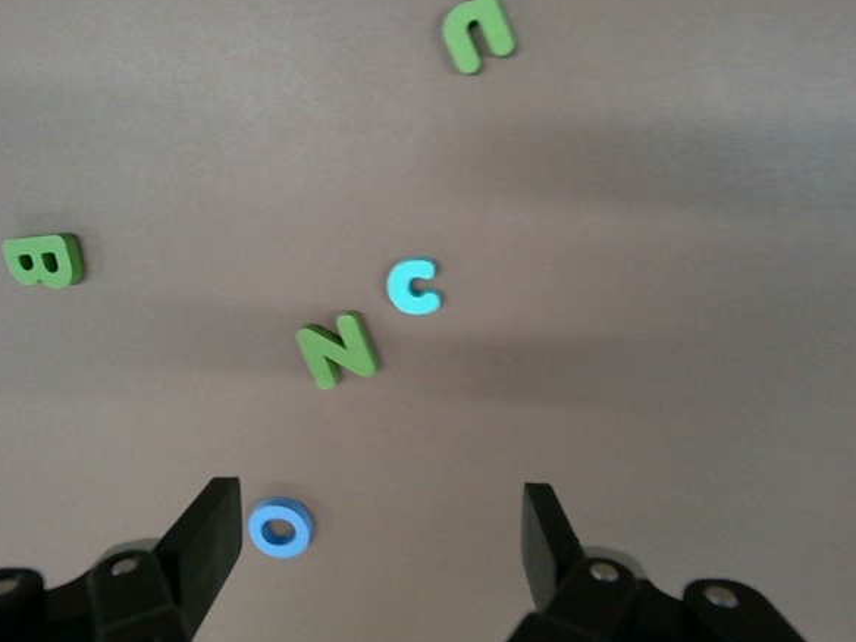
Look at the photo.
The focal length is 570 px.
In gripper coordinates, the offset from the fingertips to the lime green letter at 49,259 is sixteen centimetres to the left, seven centimetres up and eleven centimetres forward.
